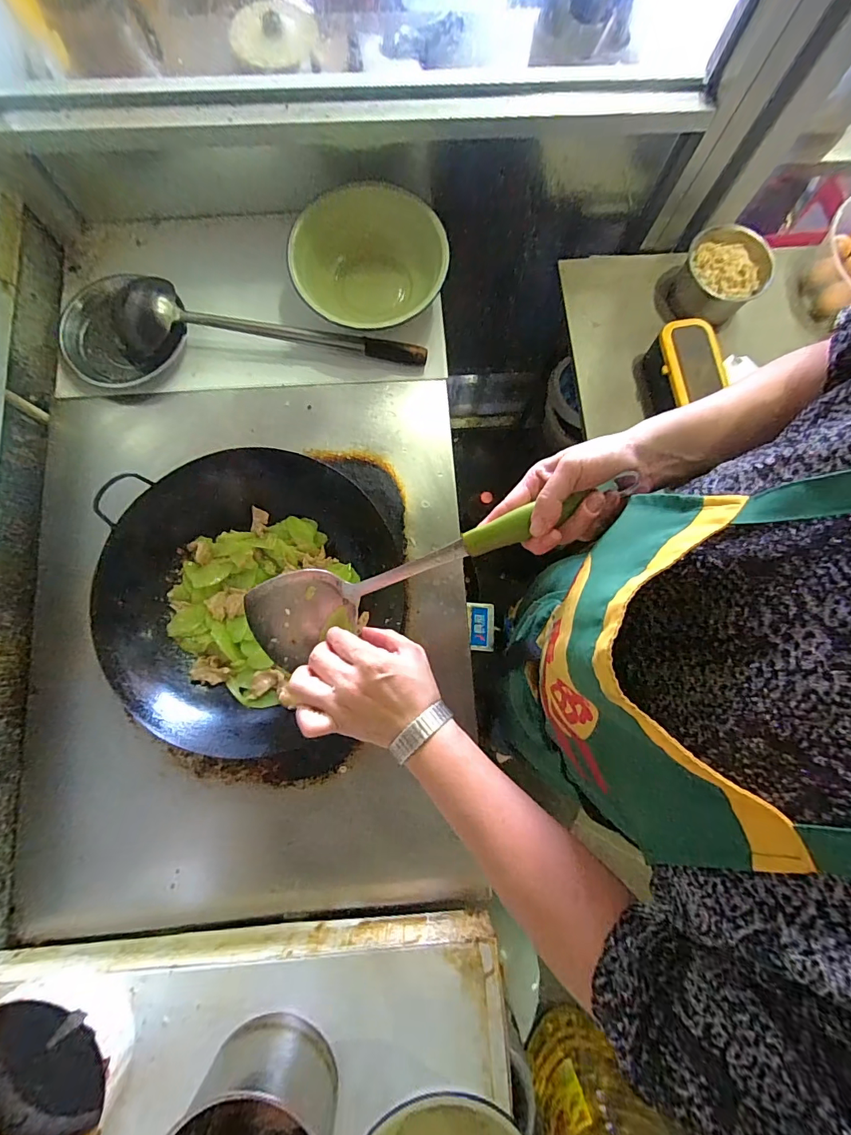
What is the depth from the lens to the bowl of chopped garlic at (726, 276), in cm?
75.5
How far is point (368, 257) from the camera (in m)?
0.64
